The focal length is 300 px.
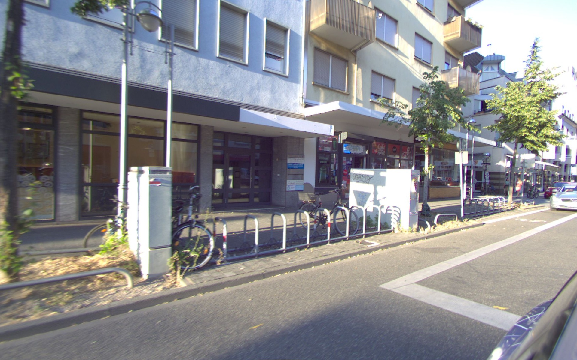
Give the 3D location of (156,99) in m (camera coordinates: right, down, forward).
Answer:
(-2.97, -1.73, 6.90)

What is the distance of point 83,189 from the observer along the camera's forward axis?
7.57 meters

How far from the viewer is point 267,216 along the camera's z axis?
9262 millimetres

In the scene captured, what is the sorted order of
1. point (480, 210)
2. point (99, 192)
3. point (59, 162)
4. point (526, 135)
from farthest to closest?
point (526, 135) → point (480, 210) → point (99, 192) → point (59, 162)

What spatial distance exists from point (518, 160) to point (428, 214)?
9.73 meters

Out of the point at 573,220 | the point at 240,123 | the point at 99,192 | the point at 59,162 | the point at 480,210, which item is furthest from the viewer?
the point at 480,210

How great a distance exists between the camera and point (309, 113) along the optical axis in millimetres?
11978

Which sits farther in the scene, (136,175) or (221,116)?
(136,175)

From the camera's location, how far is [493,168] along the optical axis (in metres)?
27.8

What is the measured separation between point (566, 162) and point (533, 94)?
39.5 metres

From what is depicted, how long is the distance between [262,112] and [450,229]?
248 inches

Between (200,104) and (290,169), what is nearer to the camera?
(200,104)

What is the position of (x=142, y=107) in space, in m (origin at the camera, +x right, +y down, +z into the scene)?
(-3.39, -1.60, 7.14)

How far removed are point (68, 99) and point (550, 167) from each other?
44.9m

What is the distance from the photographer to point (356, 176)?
9.26 meters

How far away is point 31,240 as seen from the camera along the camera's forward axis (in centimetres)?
569

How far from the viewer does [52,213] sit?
285 inches

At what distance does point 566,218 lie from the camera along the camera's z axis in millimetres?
11369

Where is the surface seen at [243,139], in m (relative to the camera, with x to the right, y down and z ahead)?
(-1.95, -1.68, 14.22)

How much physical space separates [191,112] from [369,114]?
7470 mm

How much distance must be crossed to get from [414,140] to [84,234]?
16.4 meters

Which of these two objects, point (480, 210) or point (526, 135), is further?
point (526, 135)

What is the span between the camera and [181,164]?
10.6 m
